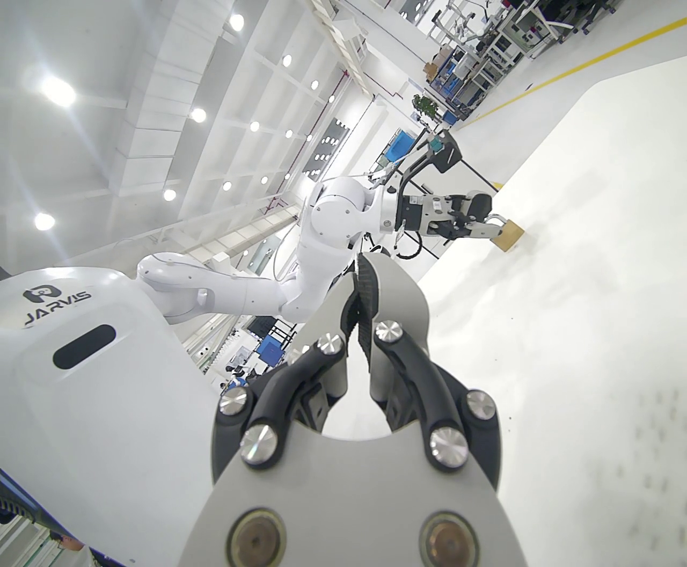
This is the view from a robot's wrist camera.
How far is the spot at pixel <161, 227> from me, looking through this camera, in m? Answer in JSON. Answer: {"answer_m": 4.12}
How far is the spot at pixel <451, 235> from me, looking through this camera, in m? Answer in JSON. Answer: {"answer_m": 0.39}
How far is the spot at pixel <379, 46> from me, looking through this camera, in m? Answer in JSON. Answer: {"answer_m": 5.19}
